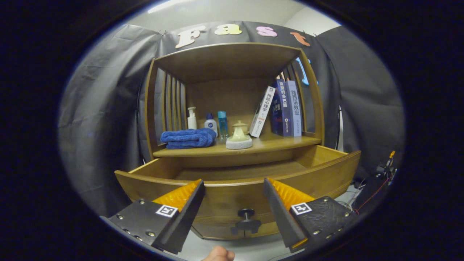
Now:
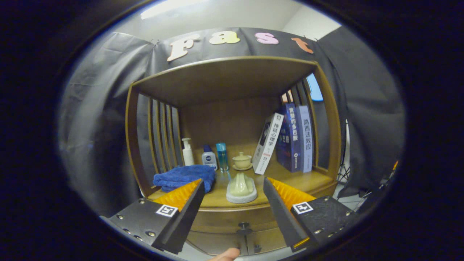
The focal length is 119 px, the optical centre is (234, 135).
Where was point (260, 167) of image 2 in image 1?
[255, 130]
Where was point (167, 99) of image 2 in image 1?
[178, 75]
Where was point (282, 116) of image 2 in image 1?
[274, 89]
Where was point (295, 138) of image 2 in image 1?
[285, 105]
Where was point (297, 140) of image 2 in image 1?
[287, 107]
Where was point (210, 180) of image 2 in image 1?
[212, 135]
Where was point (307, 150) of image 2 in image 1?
[295, 115]
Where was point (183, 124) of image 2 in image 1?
[189, 98]
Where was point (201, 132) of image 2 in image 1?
[204, 105]
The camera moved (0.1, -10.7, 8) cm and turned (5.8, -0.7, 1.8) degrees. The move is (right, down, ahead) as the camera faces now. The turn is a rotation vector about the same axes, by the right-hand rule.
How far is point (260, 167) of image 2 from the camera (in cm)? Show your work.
Same point in image 1: (255, 130)
Lens distortion: too large to triangulate
Depth by eye ≈ 39.9 cm
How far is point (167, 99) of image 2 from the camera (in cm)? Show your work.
Same point in image 1: (178, 75)
Lens distortion: too large to triangulate
Depth by eye ≈ 40.8 cm
